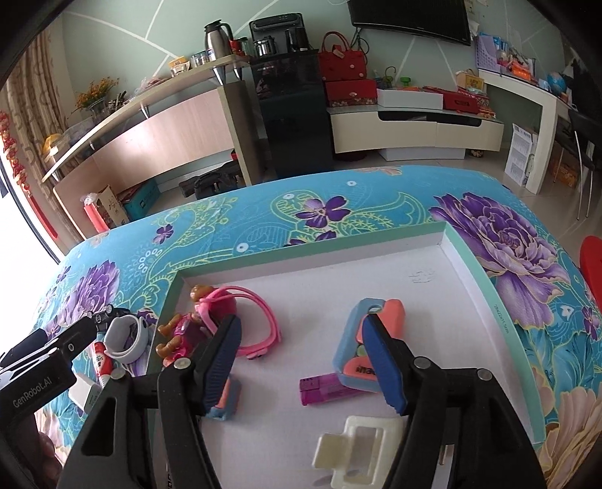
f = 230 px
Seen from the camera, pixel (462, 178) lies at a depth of 0.293 metres.
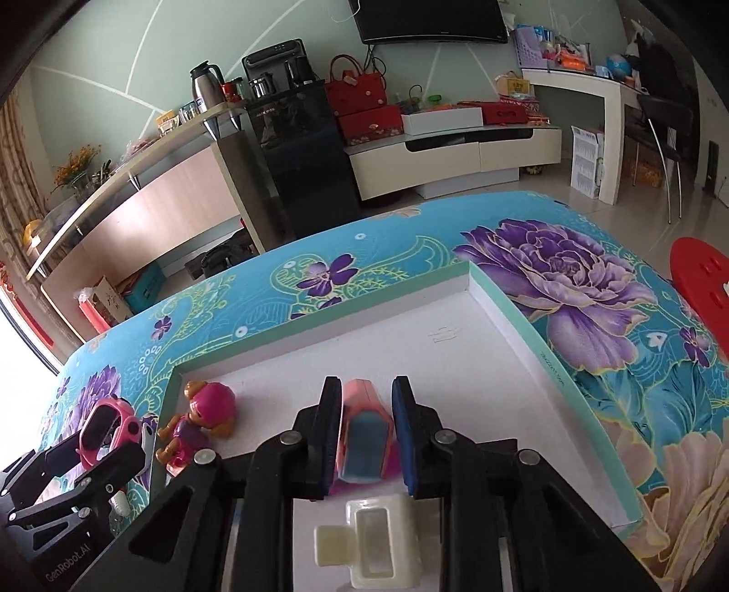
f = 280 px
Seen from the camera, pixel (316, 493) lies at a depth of 0.065 metres.
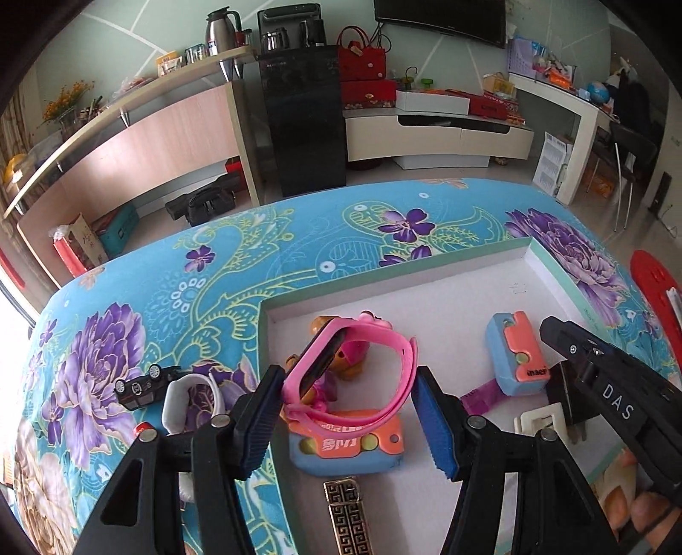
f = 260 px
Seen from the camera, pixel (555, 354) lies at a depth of 0.177 metres.
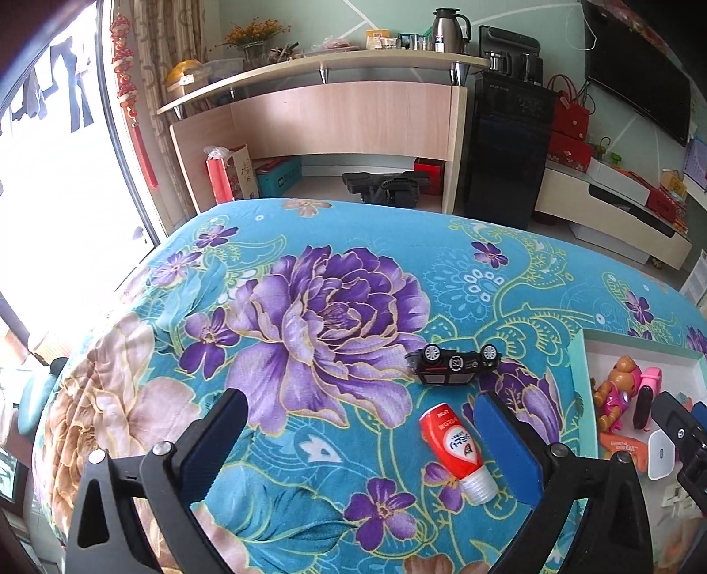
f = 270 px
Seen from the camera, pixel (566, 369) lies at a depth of 0.190 metres.
